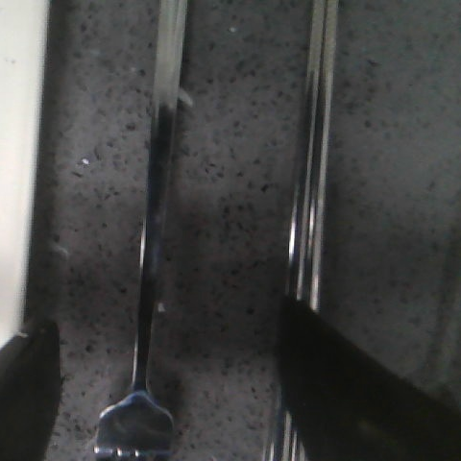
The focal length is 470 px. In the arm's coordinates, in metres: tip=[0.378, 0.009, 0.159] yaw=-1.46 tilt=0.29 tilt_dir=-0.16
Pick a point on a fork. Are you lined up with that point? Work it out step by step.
Fork: at (153, 241)
Spot straight below the gripper: (164, 305)
Error right in the picture ≈ -0.004 m
Error up in the picture ≈ 0.022 m
Picture right, in the arm's axes = (cos(yaw), sin(yaw)) = (cos(-1.46), sin(-1.46)) = (0.111, -0.994)
Picture up, in the arm's axes = (-sin(yaw), cos(yaw)) = (0.994, 0.111)
Move = error right * picture right + error up * picture up = -0.004 * (0.111, -0.994) + 0.022 * (0.994, 0.111) = (0.021, 0.006) m
New position = tip + move = (0.378, 0.009) + (0.021, 0.006) = (0.399, 0.015) m
Length of the move = sqrt(0.021^2 + 0.006^2) = 0.022 m
Lined up (within 0.02 m)? 0.022 >= 0.02, so no
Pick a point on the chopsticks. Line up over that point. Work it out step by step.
Chopsticks: at (312, 173)
Spot straight below the gripper: (164, 305)
Error right in the picture ≈ 0.049 m
Error up in the picture ≈ 0.043 m
Picture right, in the arm's axes = (cos(yaw), sin(yaw)) = (cos(-1.46), sin(-1.46)) = (0.111, -0.994)
Picture up, in the arm's axes = (-sin(yaw), cos(yaw)) = (0.994, 0.111)
Move = error right * picture right + error up * picture up = 0.049 * (0.111, -0.994) + 0.043 * (0.994, 0.111) = (0.048, -0.044) m
New position = tip + move = (0.378, 0.009) + (0.048, -0.044) = (0.426, -0.035) m
Length of the move = sqrt(0.048^2 + (-0.044)^2) = 0.065 m
Lined up before the move (within 0.02 m)? 0.065 >= 0.02, so no
